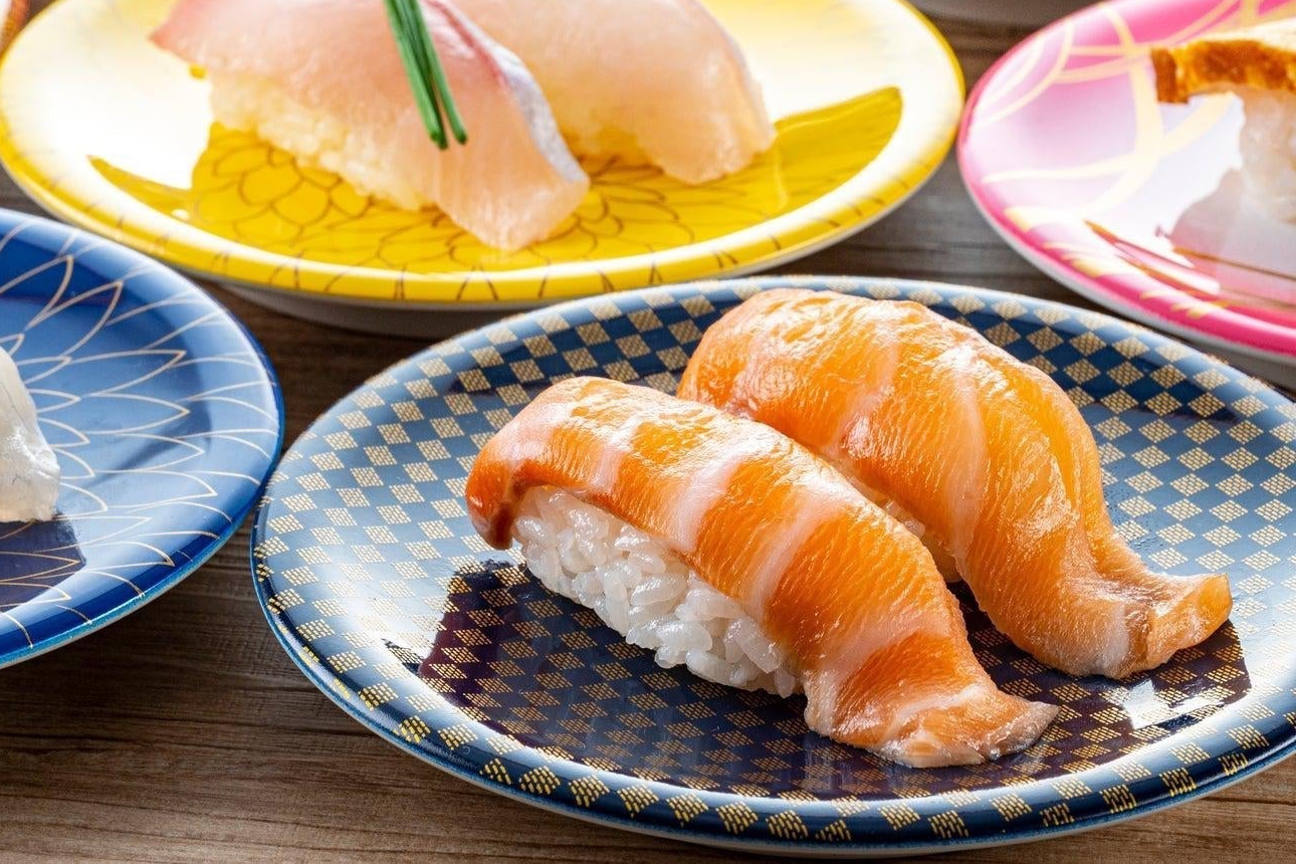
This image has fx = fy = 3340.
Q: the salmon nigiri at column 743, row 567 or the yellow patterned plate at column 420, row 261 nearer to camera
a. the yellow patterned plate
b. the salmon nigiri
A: b
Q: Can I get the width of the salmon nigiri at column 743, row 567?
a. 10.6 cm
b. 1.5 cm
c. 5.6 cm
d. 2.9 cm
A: d
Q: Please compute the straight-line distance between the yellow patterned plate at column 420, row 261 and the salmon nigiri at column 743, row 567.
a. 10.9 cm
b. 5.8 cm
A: a
